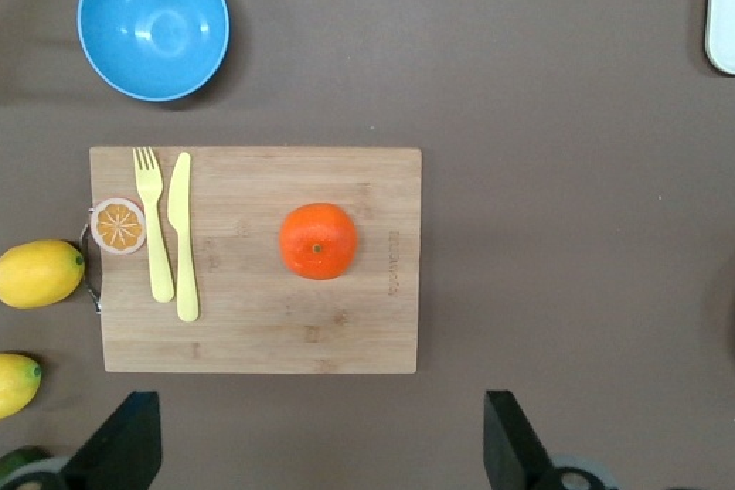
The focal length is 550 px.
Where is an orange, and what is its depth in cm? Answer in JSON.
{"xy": [317, 235], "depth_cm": 49.9}
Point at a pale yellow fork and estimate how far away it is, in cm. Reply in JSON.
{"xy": [147, 174], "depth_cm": 53.9}
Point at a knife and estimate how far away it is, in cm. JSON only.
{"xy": [179, 189], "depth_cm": 54.4}
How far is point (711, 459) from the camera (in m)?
0.61
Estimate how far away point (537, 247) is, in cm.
57.3
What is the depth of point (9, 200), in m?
0.56
